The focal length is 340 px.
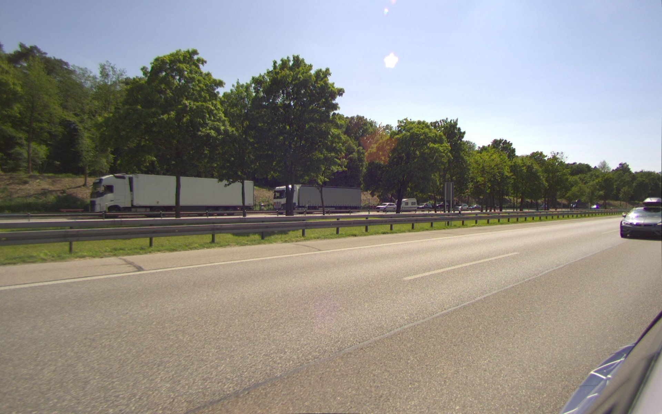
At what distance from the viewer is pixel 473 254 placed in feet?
32.4

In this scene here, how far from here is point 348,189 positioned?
5469cm

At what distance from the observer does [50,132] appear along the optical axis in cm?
5361

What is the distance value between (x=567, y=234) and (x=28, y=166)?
56.1 m

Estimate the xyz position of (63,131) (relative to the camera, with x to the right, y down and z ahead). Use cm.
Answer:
(-4469, -1170, 5820)

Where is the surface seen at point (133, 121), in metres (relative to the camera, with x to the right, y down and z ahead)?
(-8.84, -3.59, 15.68)

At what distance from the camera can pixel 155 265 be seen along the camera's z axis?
8.03 metres

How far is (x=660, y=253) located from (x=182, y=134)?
19301 mm

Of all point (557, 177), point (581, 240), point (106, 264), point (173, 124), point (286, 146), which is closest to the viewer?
point (106, 264)

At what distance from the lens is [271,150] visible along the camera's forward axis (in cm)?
2352

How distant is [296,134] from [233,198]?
19627mm

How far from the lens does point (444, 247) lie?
11.4 metres

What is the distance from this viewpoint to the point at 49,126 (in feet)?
150

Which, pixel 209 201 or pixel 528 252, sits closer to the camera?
pixel 528 252

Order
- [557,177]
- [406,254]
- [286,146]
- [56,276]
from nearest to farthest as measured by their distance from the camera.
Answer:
[56,276] < [406,254] < [286,146] < [557,177]

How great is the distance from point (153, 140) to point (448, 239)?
632 inches

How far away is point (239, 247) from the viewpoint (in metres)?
11.2

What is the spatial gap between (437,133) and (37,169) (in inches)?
2132

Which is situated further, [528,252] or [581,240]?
[581,240]

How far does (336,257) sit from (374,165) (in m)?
30.4

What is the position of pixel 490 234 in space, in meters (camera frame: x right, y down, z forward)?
(7.98, 1.47, 16.67)

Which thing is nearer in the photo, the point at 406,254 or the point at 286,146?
the point at 406,254

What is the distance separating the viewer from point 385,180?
1447 inches
